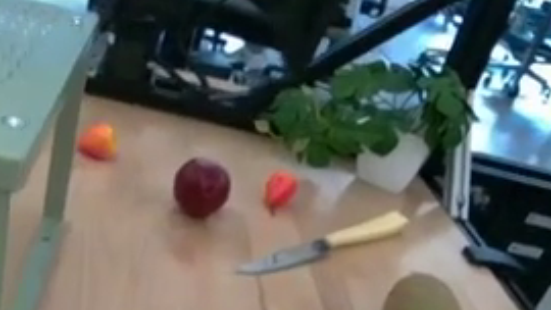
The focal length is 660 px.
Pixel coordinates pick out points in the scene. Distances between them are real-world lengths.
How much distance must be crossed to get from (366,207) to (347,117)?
0.095 m

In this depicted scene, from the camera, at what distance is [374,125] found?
68.9cm

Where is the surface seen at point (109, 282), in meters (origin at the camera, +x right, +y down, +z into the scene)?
(-0.108, 0.083, 0.415)

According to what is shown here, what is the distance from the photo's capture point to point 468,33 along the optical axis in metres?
0.778

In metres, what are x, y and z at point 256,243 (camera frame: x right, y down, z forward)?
(-0.017, 0.071, 0.526)

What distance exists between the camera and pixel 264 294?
46.3 cm

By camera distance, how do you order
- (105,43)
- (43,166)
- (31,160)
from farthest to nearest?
(105,43)
(43,166)
(31,160)

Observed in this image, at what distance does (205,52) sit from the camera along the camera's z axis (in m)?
0.911

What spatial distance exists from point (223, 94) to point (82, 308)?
16.67 inches

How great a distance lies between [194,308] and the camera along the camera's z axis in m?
0.419

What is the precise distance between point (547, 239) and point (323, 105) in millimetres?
365

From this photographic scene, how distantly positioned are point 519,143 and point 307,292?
356.3cm

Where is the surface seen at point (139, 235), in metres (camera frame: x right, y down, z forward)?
(-0.102, 0.060, 0.483)

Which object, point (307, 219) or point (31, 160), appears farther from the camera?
point (307, 219)

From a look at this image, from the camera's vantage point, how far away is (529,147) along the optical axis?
148.68 inches

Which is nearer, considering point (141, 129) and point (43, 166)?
point (43, 166)

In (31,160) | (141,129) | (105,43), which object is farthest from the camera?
(105,43)

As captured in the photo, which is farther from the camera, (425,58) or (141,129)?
(425,58)

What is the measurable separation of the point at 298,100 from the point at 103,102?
0.211 meters

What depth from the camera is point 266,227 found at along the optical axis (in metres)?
0.559

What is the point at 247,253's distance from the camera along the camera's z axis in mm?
508

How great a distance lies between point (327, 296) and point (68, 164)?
210 mm

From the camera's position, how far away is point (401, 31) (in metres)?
0.773
